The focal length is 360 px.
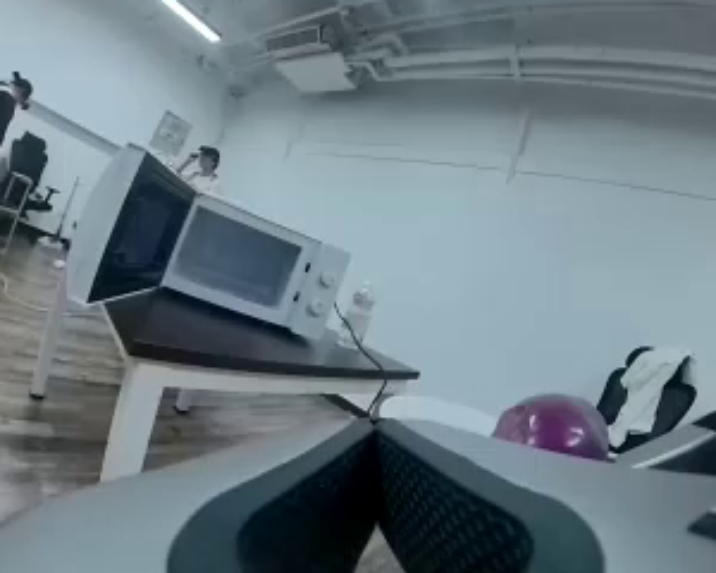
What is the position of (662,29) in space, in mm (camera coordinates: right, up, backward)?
(2200, 1793, -1673)

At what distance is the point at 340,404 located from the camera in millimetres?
2748

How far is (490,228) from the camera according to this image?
2.413 meters

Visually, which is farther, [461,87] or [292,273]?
[461,87]

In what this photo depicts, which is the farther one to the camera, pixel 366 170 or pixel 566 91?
pixel 366 170

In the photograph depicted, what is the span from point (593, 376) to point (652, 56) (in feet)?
6.455

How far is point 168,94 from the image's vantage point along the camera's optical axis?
13.059ft

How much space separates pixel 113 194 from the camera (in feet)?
1.433

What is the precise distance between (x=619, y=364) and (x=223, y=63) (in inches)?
203.71

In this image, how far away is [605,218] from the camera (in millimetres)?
1993

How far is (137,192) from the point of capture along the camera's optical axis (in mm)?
479

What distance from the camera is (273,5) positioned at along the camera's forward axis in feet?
10.157

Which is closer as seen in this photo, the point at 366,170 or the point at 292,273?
the point at 292,273

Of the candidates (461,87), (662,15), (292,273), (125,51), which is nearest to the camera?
(292,273)

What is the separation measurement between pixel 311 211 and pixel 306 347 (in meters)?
2.704

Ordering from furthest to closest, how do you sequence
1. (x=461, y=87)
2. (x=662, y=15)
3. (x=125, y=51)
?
(x=125, y=51)
(x=461, y=87)
(x=662, y=15)

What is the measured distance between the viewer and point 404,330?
8.507 feet

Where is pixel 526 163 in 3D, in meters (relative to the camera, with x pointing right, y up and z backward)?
(1.234, 0.884, -2.360)

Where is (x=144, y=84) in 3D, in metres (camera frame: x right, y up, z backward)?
(-2.714, 2.419, -3.712)

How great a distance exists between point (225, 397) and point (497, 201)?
2.248 meters

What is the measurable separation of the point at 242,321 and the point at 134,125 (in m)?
4.396

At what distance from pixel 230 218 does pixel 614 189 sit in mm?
2351

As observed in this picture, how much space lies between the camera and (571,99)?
2.245 meters
